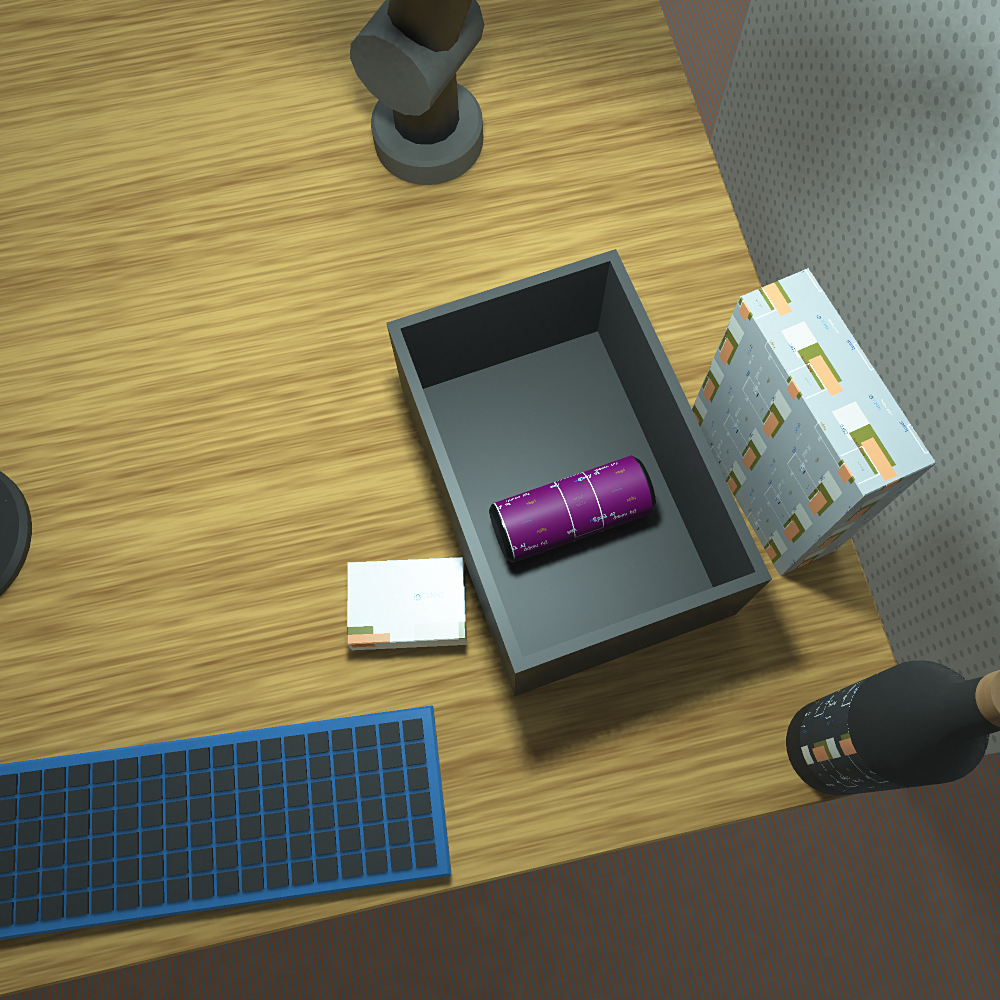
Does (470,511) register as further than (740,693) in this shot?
Yes

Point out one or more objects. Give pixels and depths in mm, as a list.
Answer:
- can [572, 508]: 787 mm
- box [406, 603]: 790 mm

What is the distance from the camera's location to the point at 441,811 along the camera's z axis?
0.749 metres

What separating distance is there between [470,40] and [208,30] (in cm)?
35.1

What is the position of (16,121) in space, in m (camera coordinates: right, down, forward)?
(-0.500, -0.391, 0.990)

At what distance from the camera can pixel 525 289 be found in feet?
2.570

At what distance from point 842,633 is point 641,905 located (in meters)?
0.947

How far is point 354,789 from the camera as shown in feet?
2.466

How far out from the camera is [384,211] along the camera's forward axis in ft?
3.115

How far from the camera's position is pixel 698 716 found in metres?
0.785

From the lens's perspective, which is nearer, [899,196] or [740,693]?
[740,693]

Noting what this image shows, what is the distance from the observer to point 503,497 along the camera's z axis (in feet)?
2.775

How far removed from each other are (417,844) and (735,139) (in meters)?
1.460

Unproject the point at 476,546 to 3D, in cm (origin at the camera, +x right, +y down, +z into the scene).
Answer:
(-1.7, 3.4, 70.9)

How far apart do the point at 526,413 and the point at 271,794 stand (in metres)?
0.390

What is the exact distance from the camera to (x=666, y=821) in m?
0.758

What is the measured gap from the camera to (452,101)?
2.953 feet

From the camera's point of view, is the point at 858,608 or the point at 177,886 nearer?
the point at 177,886
